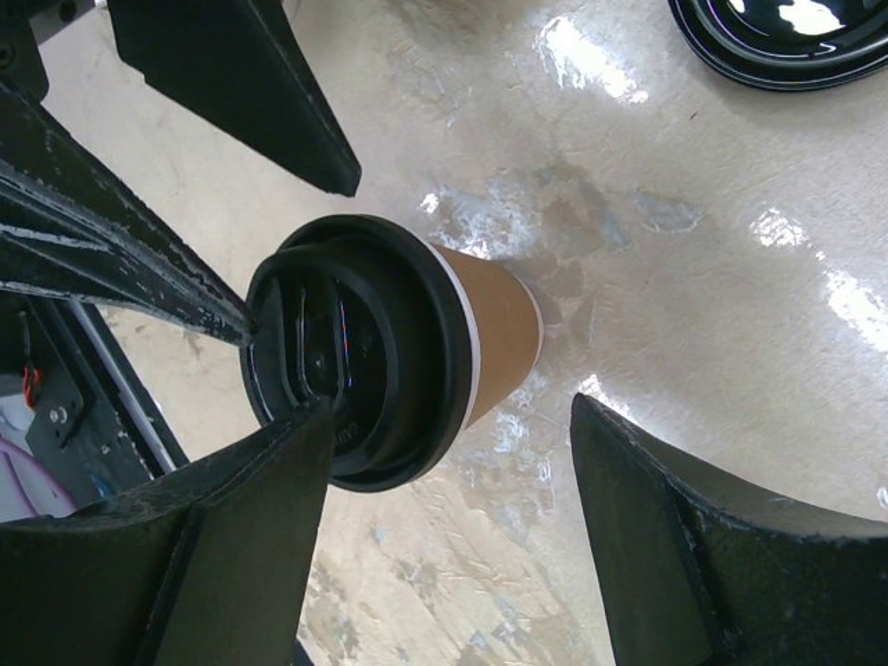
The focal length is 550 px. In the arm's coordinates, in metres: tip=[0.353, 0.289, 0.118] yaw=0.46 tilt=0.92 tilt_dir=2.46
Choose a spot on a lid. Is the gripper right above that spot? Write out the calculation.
Lid: at (772, 45)
Going straight down, the gripper lands at: (458, 404)
Gap right in the image ~ 0.075 m
Gap up in the image ~ 0.109 m
Image right, in the arm's axes = (cos(yaw), sin(yaw)) = (cos(0.46), sin(0.46)) = (0.896, 0.444)
Image up, in the arm's axes = (-sin(yaw), cos(yaw)) = (-0.444, 0.896)
Move = gap right * image right + gap up * image up = 0.075 * (0.896, 0.444) + 0.109 * (-0.444, 0.896) = (0.019, 0.131) m
New position = tip + move = (0.353, 0.289) + (0.019, 0.131) = (0.372, 0.420) m
Length of the move = sqrt(0.019**2 + 0.131**2) = 0.132 m
Lined up (within 0.02 m)? 0.132 >= 0.02, so no
